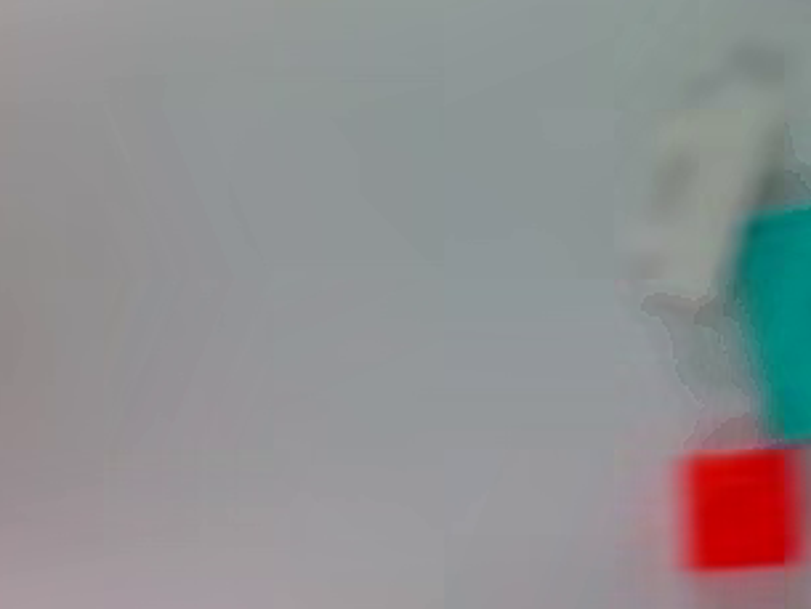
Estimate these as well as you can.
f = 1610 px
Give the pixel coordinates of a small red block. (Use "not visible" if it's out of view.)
x=740, y=514
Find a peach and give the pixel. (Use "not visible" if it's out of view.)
not visible
